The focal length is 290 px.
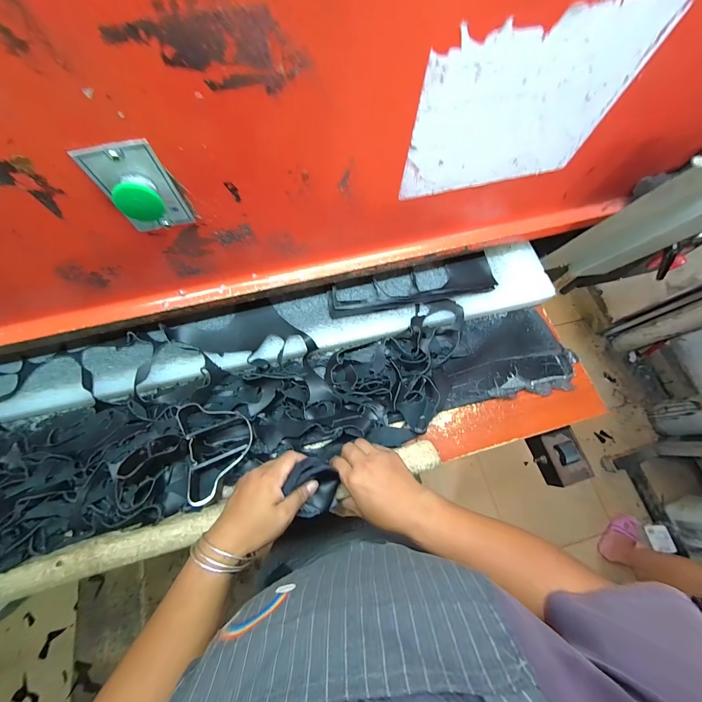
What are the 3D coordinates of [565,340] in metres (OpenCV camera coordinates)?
(1.214, -0.060, 1.667)

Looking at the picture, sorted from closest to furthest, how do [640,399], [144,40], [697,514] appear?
[144,40], [697,514], [640,399]

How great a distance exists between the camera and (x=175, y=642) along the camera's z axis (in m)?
0.276

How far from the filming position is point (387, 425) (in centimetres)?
45.0

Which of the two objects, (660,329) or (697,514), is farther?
(660,329)

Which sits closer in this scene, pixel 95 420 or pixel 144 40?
pixel 144 40

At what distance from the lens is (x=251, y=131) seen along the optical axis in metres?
0.264

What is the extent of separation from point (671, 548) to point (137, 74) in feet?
6.911

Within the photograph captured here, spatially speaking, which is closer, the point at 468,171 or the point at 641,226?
the point at 468,171

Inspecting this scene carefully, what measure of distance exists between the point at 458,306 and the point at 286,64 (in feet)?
1.308

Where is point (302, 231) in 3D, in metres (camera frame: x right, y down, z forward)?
(-0.064, -0.159, 0.392)

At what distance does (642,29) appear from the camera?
0.271 meters

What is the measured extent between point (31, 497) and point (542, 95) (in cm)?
76.3

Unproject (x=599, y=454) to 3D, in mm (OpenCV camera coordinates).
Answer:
(1219, 510, 1447)

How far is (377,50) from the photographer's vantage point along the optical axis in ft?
0.762

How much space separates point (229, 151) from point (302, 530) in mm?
603

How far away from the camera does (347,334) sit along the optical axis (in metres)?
0.493

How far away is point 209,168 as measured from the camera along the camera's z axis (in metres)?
0.281

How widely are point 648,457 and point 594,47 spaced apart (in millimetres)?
1873

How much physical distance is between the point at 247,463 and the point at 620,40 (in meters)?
0.627

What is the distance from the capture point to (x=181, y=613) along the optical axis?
0.285 meters

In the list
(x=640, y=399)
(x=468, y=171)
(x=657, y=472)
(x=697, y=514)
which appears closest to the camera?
(x=468, y=171)

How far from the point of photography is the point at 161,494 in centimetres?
40.2
